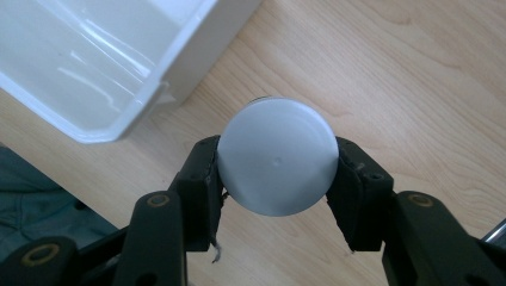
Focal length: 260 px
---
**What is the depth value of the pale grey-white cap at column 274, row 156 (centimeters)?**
8.7

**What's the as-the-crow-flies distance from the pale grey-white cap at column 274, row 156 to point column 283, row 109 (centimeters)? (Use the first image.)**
1.6

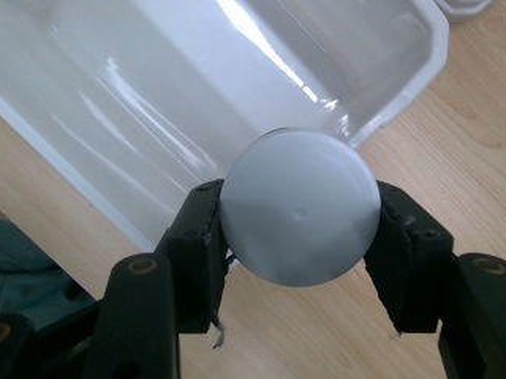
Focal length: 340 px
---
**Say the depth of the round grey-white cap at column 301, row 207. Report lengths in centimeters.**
8.7

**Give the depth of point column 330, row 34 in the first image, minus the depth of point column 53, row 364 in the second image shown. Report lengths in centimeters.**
17.5

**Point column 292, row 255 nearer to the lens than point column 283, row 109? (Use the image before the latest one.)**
nope

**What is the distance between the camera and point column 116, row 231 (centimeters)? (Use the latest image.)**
31.0

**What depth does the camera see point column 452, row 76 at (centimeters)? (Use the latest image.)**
26.9

